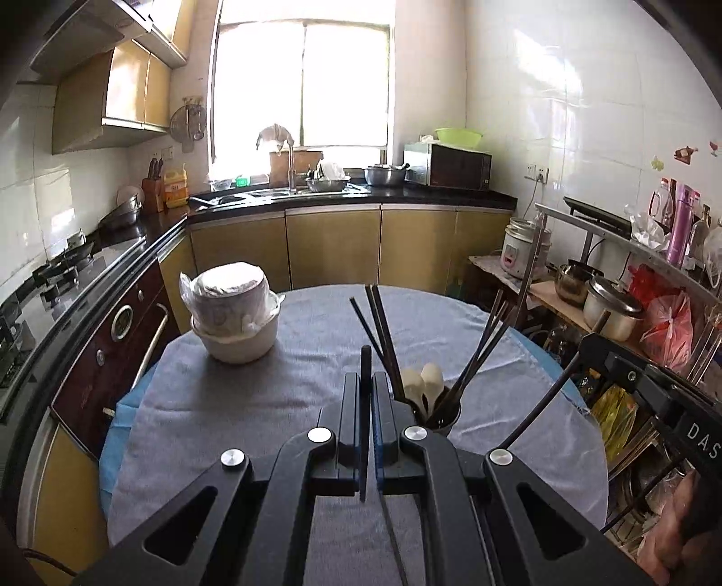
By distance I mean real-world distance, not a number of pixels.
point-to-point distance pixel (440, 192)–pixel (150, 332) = 1.45 meters
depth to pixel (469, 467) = 0.07 meters
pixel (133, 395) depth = 0.38 meters
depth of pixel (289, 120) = 1.37 meters
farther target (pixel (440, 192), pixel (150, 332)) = Pixel (440, 192)
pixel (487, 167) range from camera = 1.40 meters
